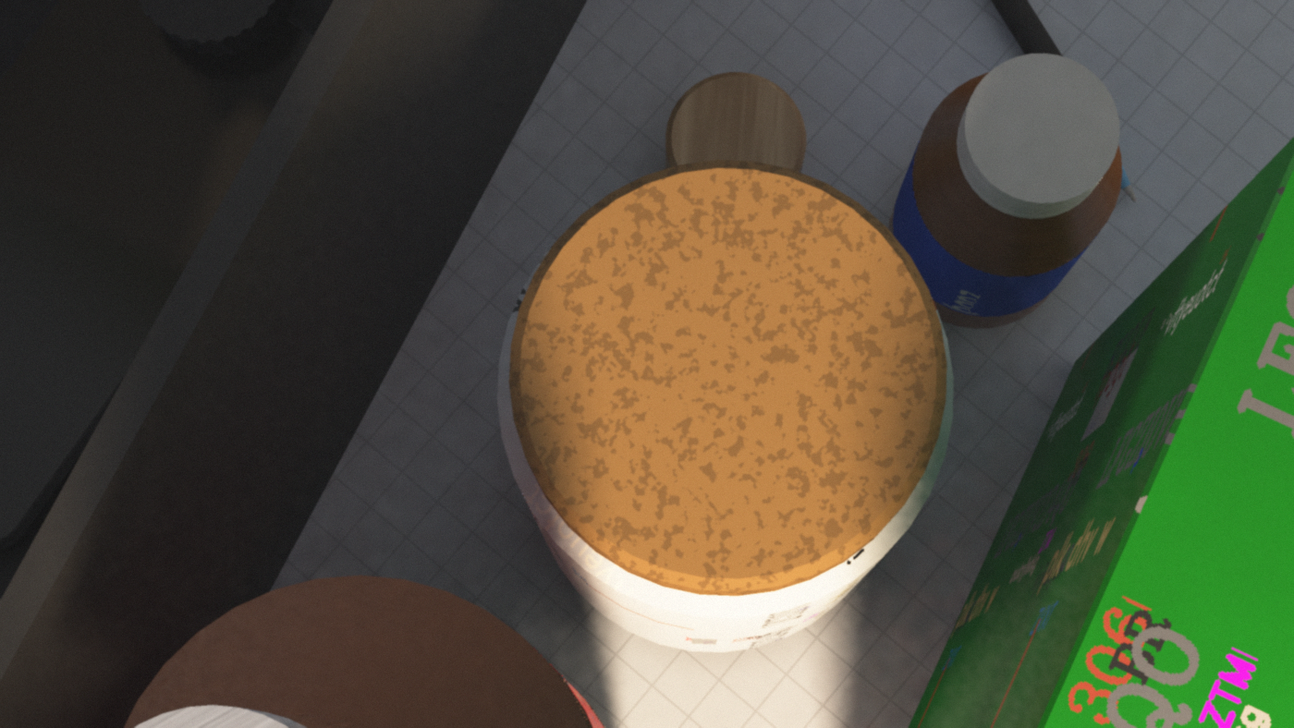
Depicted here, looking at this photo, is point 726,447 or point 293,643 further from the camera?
point 726,447

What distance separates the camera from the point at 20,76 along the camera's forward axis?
55.8 cm

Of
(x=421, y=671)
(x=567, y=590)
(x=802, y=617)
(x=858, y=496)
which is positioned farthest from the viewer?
(x=567, y=590)

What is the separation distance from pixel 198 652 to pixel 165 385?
0.053 metres

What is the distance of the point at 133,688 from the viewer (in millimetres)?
465

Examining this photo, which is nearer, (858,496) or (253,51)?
(858,496)

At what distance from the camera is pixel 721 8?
57.1cm

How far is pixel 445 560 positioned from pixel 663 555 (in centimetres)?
15.0

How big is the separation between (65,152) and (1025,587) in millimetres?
251

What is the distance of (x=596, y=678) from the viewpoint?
0.544 m

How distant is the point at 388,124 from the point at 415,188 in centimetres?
4.9

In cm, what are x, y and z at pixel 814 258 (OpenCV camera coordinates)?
(2.9, -1.8, 41.6)

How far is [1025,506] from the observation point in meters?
0.509

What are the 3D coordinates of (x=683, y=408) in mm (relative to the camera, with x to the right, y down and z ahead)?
(6, 8, 412)

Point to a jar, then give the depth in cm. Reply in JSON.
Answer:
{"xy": [724, 401], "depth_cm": 41.2}

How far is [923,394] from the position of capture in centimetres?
41.2

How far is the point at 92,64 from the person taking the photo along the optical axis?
558 mm

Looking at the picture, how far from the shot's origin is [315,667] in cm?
32.4
